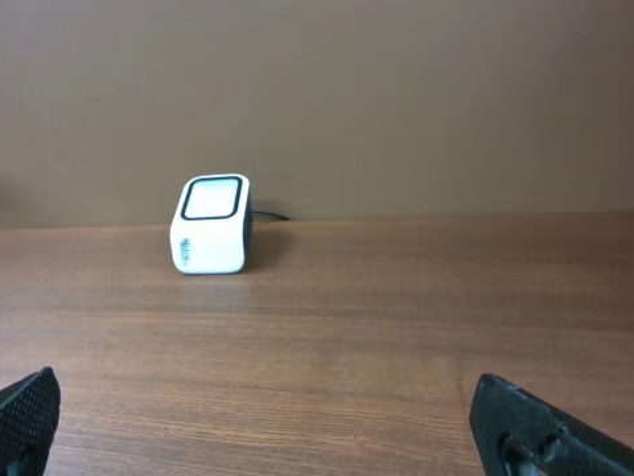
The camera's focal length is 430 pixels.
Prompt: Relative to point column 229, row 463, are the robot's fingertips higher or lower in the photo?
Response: Higher.

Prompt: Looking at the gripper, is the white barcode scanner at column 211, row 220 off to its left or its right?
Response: Left.

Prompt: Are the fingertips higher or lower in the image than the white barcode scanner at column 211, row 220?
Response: Lower.

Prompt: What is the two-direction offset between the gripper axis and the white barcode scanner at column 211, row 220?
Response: Left: 6.7 cm and down: 12.4 cm.

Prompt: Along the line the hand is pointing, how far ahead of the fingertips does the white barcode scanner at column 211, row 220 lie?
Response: 40.3 cm.

